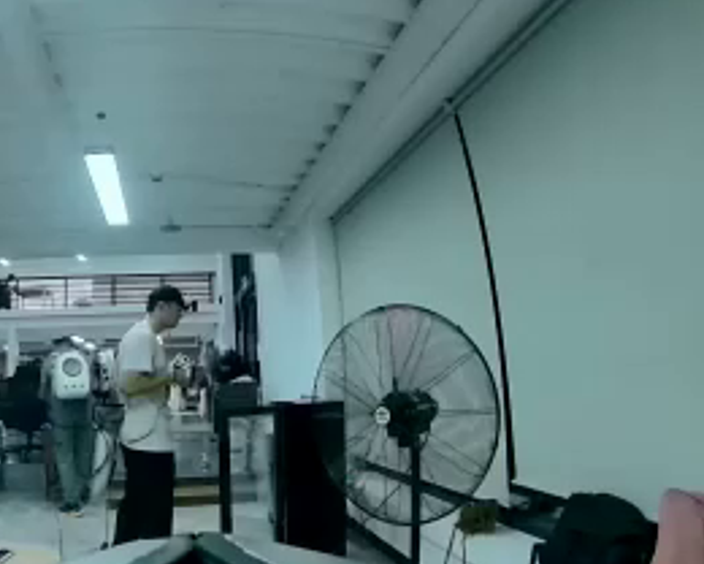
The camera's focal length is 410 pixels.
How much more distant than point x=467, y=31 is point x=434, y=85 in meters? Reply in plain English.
In this image, point x=434, y=85 is behind point x=467, y=31 by roughly 0.38 m.

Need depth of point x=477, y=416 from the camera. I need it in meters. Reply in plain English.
Judging by eye, point x=477, y=416 is 1.36 m from the camera.

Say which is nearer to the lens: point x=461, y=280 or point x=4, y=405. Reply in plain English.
Depth-wise, of point x=461, y=280 and point x=4, y=405, the nearer is point x=461, y=280.

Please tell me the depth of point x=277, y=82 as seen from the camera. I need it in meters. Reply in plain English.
The estimated depth of point x=277, y=82 from the camera is 2.52 m.

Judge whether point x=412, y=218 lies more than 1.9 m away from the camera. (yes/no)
Yes.

